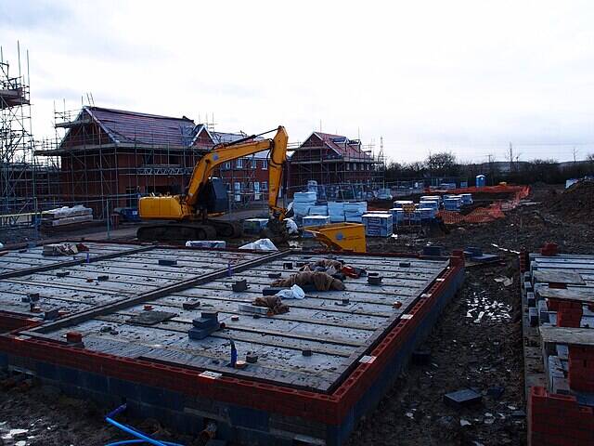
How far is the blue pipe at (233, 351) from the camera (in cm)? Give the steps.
Edge pixels: (233, 339), (233, 367)
True span: about 30.2 cm
Span in the image = 367 - 339 = 28 px
Focal length: about 510 px
Distance from the camera = focal length * true span / span in the image = 510 * 30.2 / 28 = 550.1 cm
